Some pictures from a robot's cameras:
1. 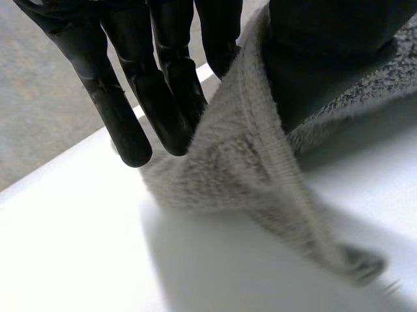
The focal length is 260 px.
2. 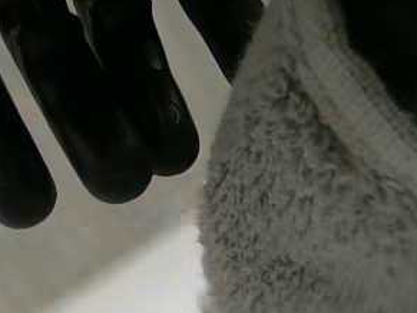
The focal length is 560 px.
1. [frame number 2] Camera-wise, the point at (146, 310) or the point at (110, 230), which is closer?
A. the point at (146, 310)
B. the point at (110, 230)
A
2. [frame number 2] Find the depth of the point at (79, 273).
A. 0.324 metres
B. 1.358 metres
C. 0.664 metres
C
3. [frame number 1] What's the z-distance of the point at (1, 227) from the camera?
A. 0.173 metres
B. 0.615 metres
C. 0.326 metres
C
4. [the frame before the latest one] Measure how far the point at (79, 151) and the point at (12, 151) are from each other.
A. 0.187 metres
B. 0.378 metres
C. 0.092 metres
A
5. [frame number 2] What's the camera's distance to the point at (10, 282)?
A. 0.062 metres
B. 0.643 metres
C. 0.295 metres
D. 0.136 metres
B
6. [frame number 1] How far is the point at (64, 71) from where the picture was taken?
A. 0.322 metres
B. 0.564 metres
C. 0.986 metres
B
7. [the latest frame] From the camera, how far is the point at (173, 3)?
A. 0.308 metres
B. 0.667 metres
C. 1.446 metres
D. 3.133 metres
B
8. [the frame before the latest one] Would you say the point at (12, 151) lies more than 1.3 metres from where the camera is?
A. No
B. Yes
A
